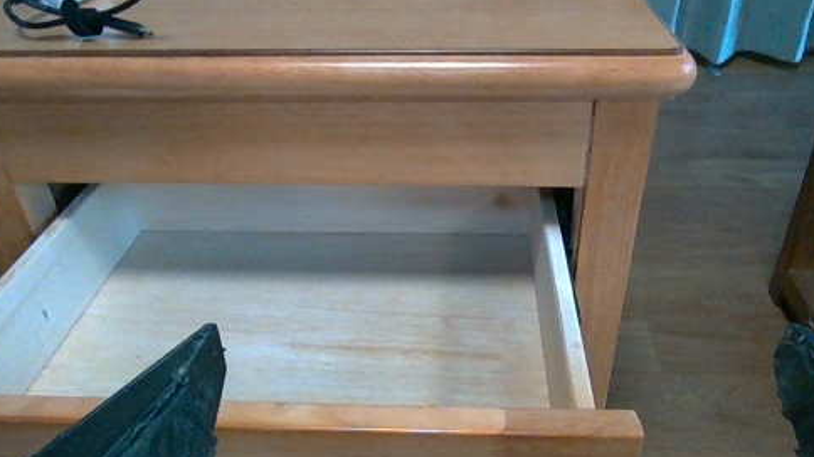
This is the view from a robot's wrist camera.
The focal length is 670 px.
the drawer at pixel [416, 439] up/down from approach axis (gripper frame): Down by 15.7 centimeters.
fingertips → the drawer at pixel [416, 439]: 19.4 centimeters.
